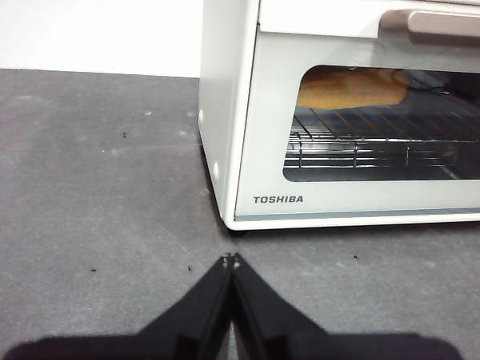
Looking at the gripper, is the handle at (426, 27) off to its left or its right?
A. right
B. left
A.
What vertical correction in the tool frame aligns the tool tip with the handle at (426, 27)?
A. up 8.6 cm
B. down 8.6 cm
A.
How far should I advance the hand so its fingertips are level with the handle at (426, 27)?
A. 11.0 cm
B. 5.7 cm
A.
